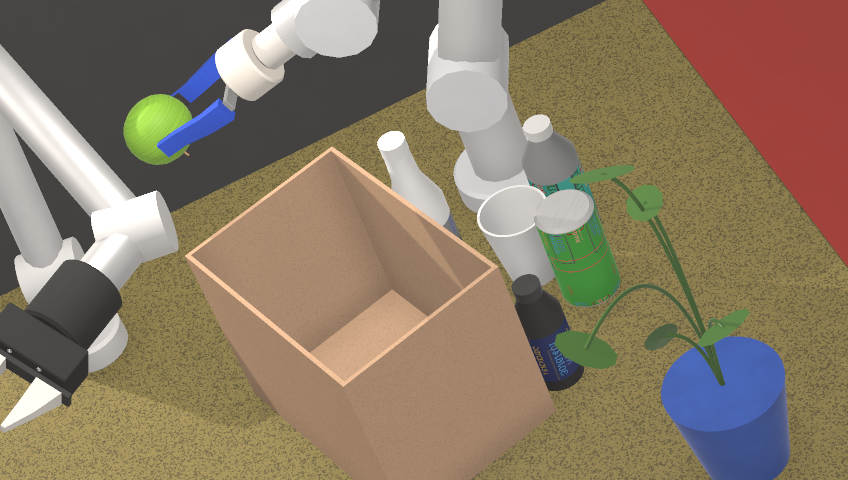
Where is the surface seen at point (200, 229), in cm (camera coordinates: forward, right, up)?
(337.2, -26.4, 1.2)

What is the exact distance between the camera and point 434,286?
3.053 m

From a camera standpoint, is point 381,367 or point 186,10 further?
point 186,10

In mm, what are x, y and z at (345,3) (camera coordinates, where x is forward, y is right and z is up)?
(3054, -84, 253)

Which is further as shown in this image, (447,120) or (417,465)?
(447,120)

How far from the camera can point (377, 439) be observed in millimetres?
2852

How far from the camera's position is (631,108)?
3.294 metres

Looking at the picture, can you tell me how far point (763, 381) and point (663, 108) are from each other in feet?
1.896

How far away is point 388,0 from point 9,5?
1.567 feet

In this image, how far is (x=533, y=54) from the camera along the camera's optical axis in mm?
3416

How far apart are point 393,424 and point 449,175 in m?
0.523

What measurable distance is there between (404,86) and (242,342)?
674 mm

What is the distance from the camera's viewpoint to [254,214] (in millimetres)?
3027

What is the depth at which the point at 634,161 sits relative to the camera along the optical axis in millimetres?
3229

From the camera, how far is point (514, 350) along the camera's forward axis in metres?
2.913

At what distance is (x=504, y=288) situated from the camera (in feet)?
9.400

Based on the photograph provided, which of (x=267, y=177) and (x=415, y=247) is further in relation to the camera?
(x=267, y=177)

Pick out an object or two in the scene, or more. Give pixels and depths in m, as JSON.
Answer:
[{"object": "bottle", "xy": [542, 331], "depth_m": 2.950}]
